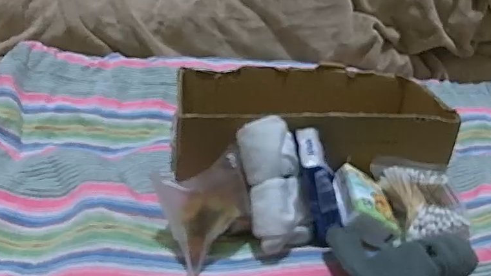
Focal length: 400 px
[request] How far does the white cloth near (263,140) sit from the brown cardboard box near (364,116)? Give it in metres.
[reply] Looks like 0.091 m.
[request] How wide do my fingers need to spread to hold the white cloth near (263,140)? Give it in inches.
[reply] Maybe 1.5 in.
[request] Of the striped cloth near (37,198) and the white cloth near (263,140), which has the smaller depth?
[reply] Pretty sure it's the white cloth.
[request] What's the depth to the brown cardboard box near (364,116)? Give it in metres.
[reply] 0.308 m or so.
